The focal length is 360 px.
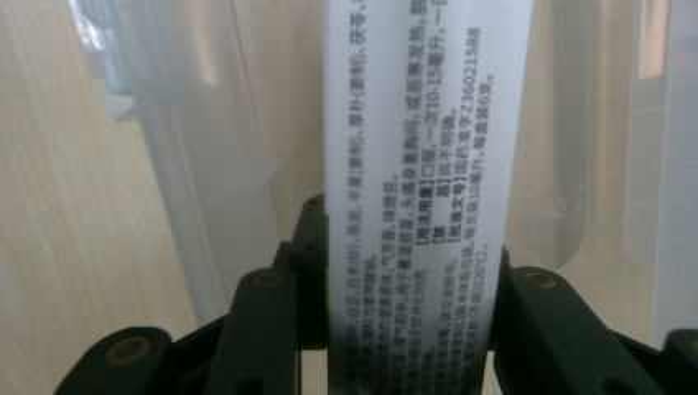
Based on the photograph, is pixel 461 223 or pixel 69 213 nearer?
pixel 461 223

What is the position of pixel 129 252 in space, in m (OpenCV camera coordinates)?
(-0.125, 0.032, 0.204)

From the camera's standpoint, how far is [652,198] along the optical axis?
0.218m

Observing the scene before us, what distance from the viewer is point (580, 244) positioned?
0.731 feet

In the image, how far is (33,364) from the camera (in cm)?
21.8

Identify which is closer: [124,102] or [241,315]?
[241,315]

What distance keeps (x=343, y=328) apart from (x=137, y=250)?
181 mm

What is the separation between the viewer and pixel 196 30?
6.98 inches

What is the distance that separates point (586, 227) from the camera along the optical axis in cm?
22.0

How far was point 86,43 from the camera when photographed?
0.175 meters

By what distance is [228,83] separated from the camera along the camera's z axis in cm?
18.5

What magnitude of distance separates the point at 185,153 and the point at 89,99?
0.174 feet

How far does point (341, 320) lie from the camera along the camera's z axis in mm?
68

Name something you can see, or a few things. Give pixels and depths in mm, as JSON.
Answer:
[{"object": "white printed carton", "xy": [428, 165], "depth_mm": 59}]

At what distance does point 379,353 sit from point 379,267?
0.061 feet

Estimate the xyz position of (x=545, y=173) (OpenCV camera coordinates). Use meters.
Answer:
(0.116, -0.014, 0.209)

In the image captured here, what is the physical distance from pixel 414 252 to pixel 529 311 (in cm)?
2.4

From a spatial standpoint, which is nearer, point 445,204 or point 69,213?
point 445,204
